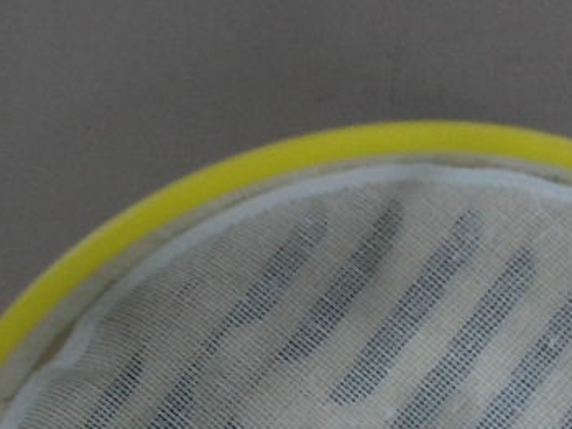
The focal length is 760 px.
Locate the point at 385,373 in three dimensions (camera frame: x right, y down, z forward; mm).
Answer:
(23, 37, 176)

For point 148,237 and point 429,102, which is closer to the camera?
point 148,237

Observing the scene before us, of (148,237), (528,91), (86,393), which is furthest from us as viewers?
(528,91)

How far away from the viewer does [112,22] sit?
225mm

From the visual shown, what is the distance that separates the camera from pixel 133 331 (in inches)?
6.96

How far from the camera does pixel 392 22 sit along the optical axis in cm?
22.0

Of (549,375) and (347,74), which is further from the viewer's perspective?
(347,74)

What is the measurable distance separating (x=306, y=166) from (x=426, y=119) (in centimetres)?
7.5

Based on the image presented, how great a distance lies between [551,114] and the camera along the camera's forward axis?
212 millimetres

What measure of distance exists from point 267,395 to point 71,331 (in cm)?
4.7

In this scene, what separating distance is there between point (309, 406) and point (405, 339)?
0.027m

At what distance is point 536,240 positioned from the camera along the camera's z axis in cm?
17.2

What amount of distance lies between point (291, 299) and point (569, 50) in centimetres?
10.8

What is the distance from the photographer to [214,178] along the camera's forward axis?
148 mm

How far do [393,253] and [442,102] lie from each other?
2.29 inches

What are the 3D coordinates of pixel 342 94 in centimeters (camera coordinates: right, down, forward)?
(1.6, -3.3, 21.7)

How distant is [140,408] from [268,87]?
95 mm

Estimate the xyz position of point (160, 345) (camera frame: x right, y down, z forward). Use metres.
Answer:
(-0.029, 0.031, 0.178)

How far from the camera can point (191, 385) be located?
178mm

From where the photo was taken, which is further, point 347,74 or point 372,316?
point 347,74

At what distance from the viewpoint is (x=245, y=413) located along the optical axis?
17.7 centimetres

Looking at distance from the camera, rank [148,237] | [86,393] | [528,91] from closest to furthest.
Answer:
1. [148,237]
2. [86,393]
3. [528,91]

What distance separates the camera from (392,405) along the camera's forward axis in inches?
6.90
